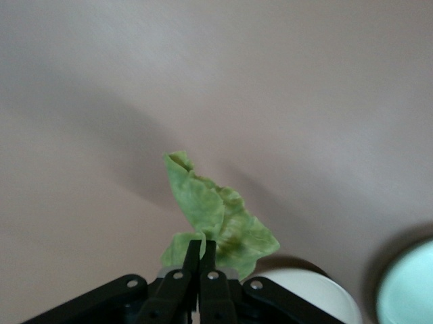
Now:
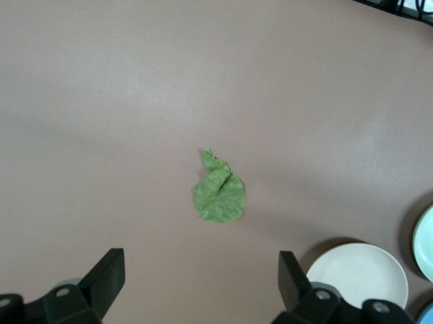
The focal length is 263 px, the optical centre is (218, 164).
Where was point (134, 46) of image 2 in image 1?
out of view
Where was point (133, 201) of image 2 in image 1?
[2, 140]
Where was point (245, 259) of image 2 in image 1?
[156, 258]
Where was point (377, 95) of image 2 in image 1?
[405, 68]
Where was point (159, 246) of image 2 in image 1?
[35, 215]
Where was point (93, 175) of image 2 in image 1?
out of view
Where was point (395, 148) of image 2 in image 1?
[403, 154]
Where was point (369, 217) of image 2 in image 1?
[338, 239]
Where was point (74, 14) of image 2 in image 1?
out of view
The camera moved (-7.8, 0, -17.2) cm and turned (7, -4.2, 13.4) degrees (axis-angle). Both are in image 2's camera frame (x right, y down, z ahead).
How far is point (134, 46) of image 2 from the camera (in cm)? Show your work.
Same point in image 1: out of view, so can't triangulate
Estimated depth ~ 48.7 cm
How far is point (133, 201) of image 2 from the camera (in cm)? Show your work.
Same point in image 1: (2, 140)
Lens distortion: small
Corrected for the turn = (2, 140) rotated by (-7, 4.2, -13.4) degrees = (35, 218)
Parallax in x = 35 - 133 = -98 px
Pixels from centre = 35 - 218 = -183 px
Depth = (focal length * move right - pixels from centre * move ahead) / parallax = (263 * (-7.8) - (-183) * (-17.2)) / (-98) = (-2051.4 - 3147.6) / (-98) = -5199 / (-98) = 53.1 cm
